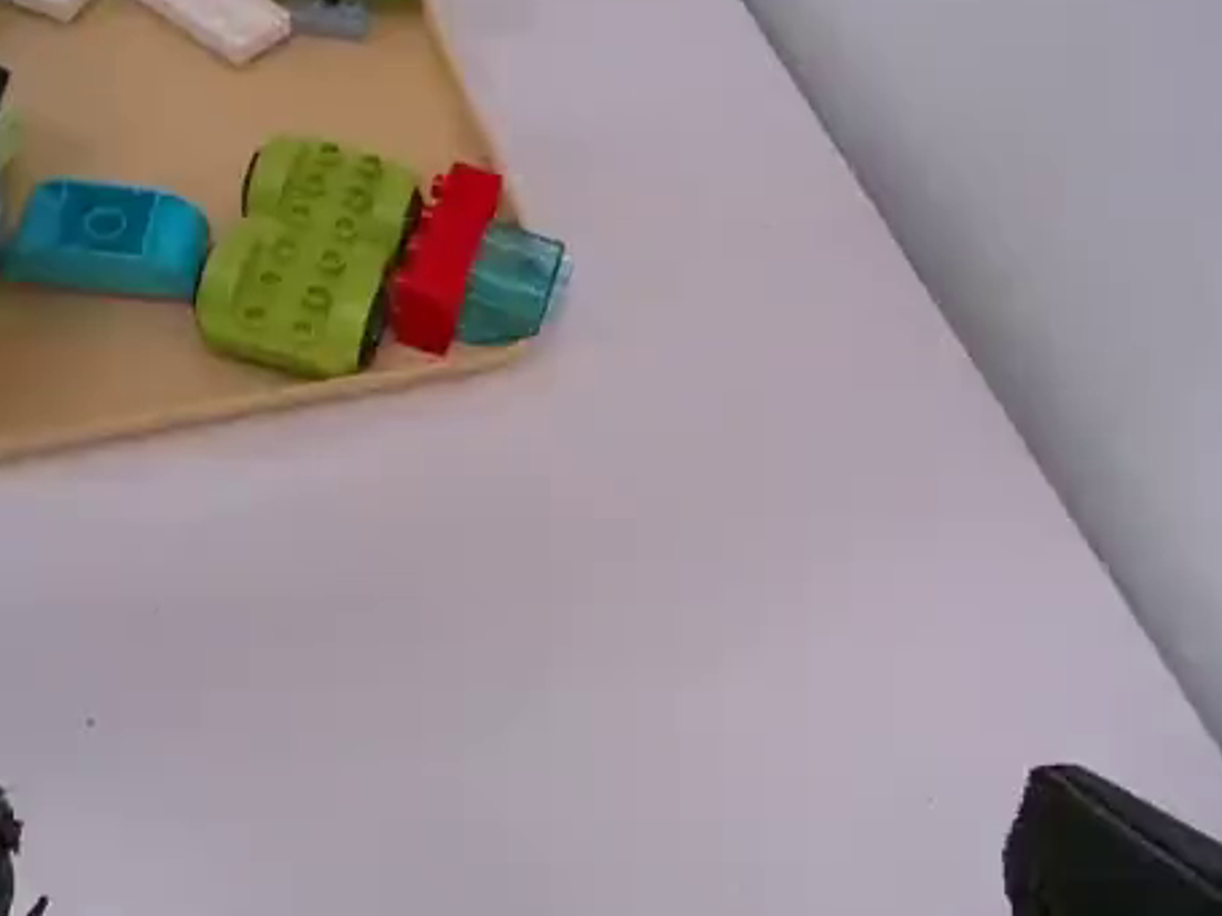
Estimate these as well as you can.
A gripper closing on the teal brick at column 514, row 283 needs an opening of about 3.0cm.
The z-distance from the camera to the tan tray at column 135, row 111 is 41.0cm.
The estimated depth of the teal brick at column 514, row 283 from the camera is 36.5cm.
